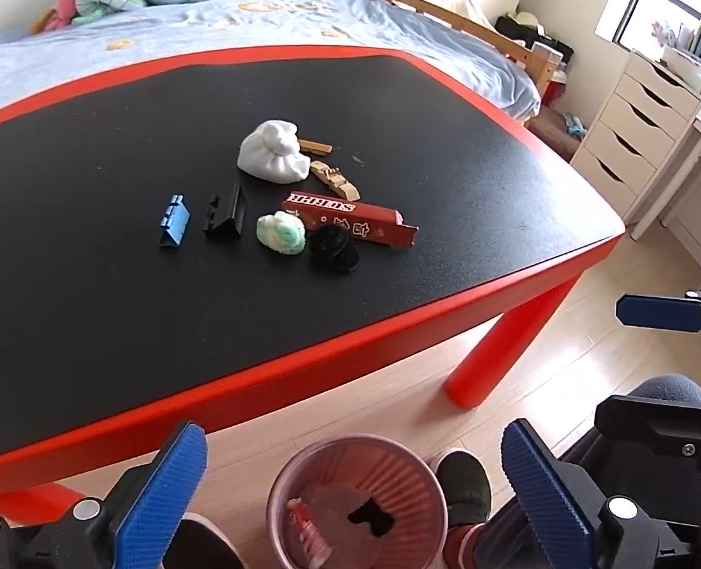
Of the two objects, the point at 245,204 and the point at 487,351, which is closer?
the point at 245,204

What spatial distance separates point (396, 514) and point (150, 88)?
2.194 feet

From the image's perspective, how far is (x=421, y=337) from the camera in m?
0.255

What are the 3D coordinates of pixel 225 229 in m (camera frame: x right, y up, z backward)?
(-0.083, 0.038, -0.253)

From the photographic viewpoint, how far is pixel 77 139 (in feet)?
1.028

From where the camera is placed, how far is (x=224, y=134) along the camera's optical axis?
341mm

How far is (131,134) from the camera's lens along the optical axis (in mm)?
324

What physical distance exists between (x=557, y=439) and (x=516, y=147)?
61.0cm

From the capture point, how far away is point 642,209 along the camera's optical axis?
51.28 inches

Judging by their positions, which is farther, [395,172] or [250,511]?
[250,511]

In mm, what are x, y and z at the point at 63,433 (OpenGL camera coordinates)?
(-148, -72, -153)

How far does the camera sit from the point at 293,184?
304 mm

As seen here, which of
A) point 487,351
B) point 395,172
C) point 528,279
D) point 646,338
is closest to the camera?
point 528,279

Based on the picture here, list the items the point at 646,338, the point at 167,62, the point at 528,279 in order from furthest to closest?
the point at 646,338 > the point at 167,62 > the point at 528,279

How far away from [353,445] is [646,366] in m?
0.975

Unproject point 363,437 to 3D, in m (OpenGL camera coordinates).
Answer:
(0.016, -0.180, -0.443)

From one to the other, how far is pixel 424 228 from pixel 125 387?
0.765 ft

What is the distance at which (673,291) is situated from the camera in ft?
3.928

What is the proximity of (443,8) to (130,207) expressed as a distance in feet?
4.280

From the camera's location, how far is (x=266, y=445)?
613 millimetres

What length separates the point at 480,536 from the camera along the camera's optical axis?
0.415 m

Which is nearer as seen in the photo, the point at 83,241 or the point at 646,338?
the point at 83,241

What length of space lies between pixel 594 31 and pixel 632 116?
2.896 ft
